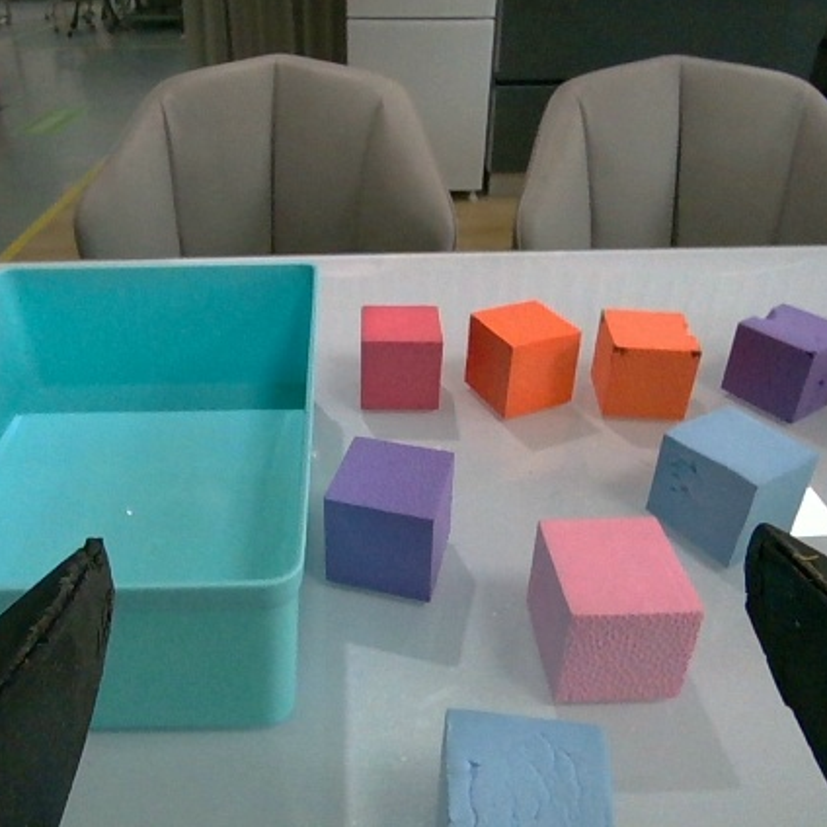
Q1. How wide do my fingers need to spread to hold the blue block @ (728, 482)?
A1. ~80 mm.

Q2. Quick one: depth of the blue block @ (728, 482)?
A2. ~419 mm.

